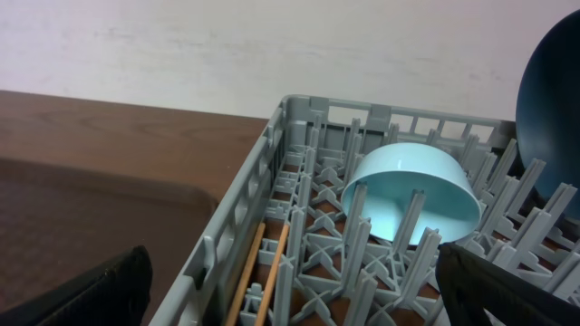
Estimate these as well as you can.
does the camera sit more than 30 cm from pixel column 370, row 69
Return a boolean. true
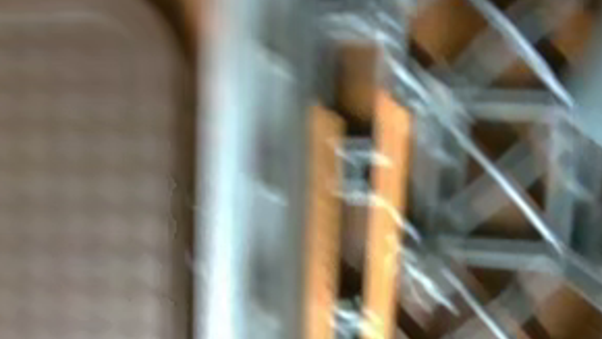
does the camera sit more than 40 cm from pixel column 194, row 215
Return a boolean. false
